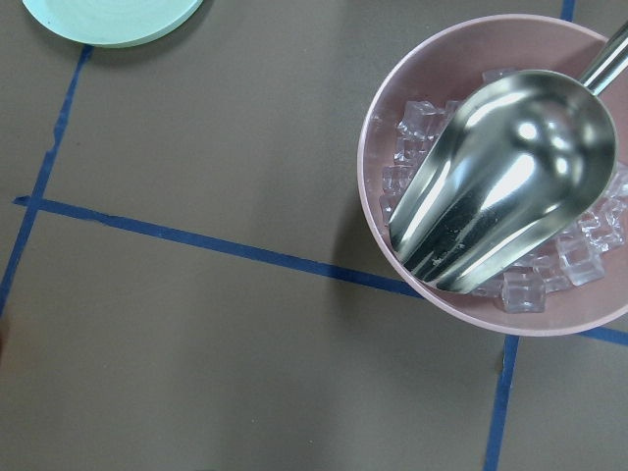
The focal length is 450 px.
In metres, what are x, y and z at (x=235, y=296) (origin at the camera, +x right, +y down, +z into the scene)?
(-0.063, 0.051, 0.363)

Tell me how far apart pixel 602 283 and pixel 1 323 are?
1.478 feet

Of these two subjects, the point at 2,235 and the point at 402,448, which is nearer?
the point at 402,448

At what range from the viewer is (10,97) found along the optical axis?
397 mm

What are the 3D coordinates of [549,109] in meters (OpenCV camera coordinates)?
(0.135, -0.072, 0.260)

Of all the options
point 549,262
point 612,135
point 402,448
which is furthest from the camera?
point 402,448

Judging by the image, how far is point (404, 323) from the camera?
35.5 cm

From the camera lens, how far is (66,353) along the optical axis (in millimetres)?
360

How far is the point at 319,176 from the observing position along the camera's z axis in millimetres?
376

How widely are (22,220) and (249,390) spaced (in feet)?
0.78

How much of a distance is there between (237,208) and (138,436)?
193 millimetres

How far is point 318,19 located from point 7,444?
43.1cm

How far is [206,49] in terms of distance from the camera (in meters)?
0.40

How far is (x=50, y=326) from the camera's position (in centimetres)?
36.4

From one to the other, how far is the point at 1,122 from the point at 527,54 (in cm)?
42.8

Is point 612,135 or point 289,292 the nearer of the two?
point 612,135

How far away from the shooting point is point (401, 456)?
13.39 inches

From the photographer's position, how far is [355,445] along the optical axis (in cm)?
34.3

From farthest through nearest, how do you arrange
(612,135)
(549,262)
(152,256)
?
(152,256)
(549,262)
(612,135)

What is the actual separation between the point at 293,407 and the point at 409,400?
8.9cm

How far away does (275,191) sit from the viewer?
37.5 centimetres

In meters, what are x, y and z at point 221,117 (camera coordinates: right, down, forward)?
(-0.079, -0.100, 0.387)

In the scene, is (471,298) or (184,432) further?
(184,432)
